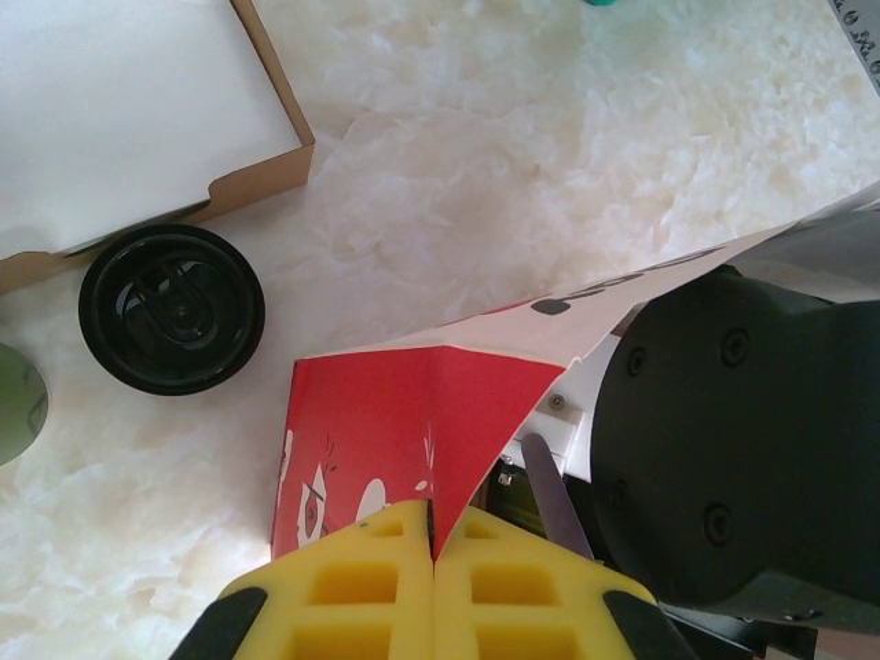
Query: Which way should I slide the crop box to centre the cardboard box near (282, 172), right or left?
1: right
2: left
Result: 2: left
Query: If the black round lid had to be moved to sit on the centre marker, should it go left or right?
1: left
2: right
Result: 2: right
Query: Which half of the photo would a careless crop have to discard to lose the part of the cardboard box near (282, 172), left or right?
1: left
2: right
Result: 1: left
Query: If the right side of the image is trimmed away right up to the gripper, is the black round lid removed?
1: no
2: yes
Result: 1: no
